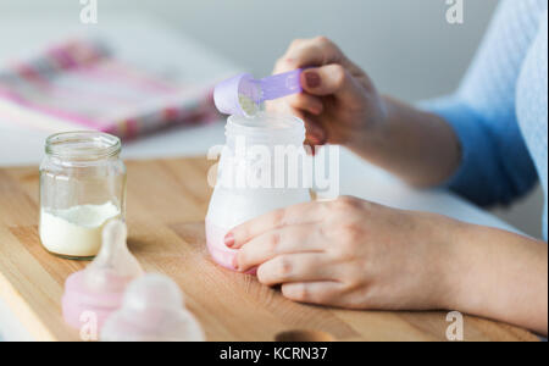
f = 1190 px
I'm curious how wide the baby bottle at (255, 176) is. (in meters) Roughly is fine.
0.06 m
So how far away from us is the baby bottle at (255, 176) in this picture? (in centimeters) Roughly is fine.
81 cm
